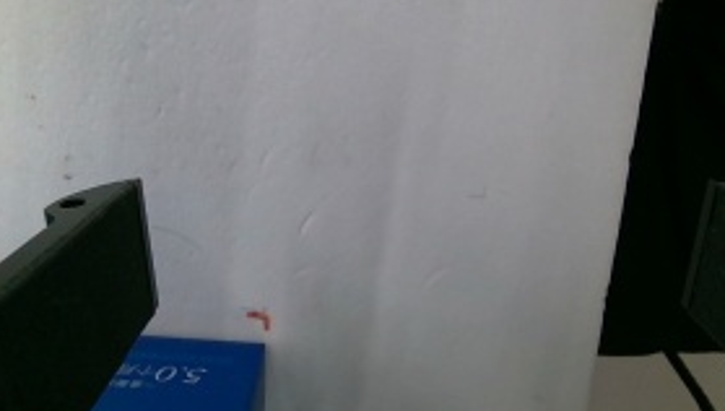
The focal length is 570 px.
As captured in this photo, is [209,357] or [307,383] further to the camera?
[307,383]

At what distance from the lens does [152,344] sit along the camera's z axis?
0.226 m

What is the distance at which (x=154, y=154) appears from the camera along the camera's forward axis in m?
0.217

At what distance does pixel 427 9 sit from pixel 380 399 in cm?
16.3

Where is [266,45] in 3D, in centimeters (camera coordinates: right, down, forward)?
(-3.6, -6.0, 21.0)

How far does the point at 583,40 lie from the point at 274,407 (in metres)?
0.197

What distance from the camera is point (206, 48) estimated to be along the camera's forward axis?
20.9 centimetres

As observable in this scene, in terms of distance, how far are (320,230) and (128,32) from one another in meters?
0.103

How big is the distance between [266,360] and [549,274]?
0.124 m

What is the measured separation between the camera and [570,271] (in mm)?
237

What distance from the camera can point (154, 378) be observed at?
20.4cm

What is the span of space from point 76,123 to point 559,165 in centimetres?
18.9

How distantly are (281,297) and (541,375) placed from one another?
0.118 meters

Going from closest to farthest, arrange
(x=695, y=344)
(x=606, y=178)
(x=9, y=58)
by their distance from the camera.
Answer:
(x=9, y=58)
(x=606, y=178)
(x=695, y=344)

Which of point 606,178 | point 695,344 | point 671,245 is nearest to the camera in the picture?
point 606,178

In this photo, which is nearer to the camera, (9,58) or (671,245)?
(9,58)

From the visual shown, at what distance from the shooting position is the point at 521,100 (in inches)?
8.64

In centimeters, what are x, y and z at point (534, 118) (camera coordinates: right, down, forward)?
(6.8, -3.5, 22.2)

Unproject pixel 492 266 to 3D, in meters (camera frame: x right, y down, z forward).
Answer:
(0.054, 0.025, 0.235)

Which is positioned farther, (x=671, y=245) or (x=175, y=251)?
(x=671, y=245)

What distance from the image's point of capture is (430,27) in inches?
8.32

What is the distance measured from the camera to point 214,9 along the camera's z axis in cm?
20.6

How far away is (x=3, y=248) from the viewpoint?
22.2 cm
